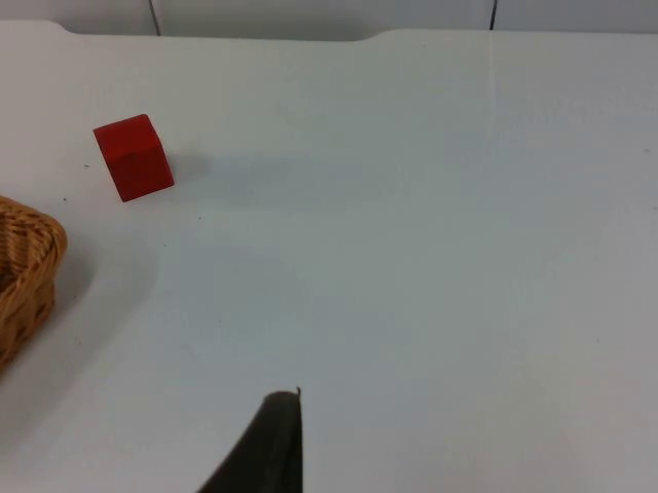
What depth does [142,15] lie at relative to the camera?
29.87 inches

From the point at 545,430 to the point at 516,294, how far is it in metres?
0.110

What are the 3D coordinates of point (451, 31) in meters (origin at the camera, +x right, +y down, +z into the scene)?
(0.141, -0.266, 0.720)

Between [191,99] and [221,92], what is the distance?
0.032 meters

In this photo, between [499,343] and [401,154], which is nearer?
[499,343]

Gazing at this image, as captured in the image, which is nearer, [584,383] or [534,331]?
[584,383]

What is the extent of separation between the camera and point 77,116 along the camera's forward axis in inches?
25.43

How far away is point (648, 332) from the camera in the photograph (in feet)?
1.473

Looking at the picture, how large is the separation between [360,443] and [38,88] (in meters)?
0.529

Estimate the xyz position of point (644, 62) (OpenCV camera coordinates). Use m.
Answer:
(0.332, -0.213, 0.663)

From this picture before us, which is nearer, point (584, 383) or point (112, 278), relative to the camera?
point (584, 383)

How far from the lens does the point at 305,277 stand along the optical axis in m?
0.496

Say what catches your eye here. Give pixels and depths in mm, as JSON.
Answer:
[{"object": "red cube", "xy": [132, 157], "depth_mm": 532}]

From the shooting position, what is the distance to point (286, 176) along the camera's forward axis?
0.574 m

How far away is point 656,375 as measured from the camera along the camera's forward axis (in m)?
0.427

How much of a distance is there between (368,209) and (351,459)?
225 millimetres

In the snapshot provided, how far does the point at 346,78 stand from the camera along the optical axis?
26.39 inches

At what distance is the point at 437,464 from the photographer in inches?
15.51
